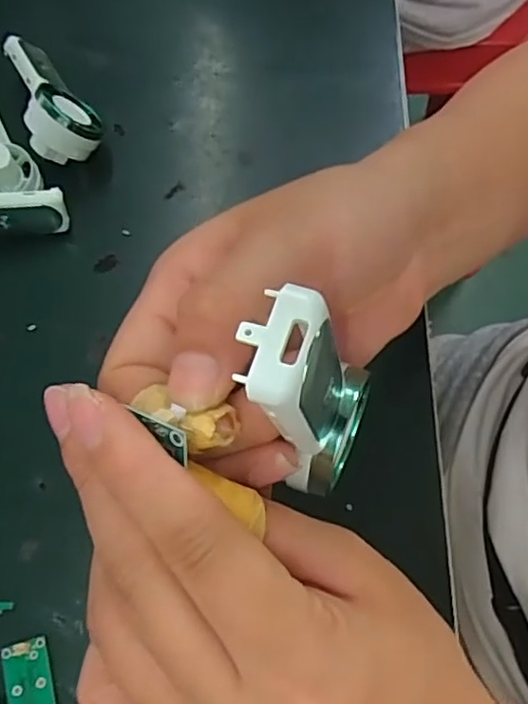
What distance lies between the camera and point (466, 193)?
22.2 cm

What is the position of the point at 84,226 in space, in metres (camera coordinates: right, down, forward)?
(-0.098, -0.067, 0.340)

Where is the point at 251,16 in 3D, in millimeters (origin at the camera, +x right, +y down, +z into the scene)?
(-9, -208, 402)

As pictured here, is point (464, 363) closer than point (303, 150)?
No

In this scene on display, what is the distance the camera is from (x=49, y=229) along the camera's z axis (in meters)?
0.334

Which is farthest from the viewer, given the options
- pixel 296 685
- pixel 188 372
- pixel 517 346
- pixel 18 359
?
pixel 517 346

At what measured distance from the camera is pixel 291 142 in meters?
0.366

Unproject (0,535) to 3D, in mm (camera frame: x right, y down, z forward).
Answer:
(-119, 83, 273)

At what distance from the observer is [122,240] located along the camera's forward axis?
1.107 feet

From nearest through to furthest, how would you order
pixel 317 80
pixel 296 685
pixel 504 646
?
pixel 296 685 < pixel 504 646 < pixel 317 80

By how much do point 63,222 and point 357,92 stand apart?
0.617ft

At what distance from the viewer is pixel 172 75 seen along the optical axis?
1.267ft

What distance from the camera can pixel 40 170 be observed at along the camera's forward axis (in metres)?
0.342

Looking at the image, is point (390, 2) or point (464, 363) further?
point (464, 363)

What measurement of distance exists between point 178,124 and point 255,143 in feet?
0.161

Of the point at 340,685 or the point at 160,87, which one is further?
the point at 160,87

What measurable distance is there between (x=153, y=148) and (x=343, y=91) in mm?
117

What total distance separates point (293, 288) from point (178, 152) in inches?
10.54

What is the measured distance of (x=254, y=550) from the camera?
13.0cm

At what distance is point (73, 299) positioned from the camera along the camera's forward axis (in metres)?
0.322

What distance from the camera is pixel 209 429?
13.9cm

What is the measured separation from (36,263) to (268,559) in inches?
9.80

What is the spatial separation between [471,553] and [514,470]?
0.204 feet
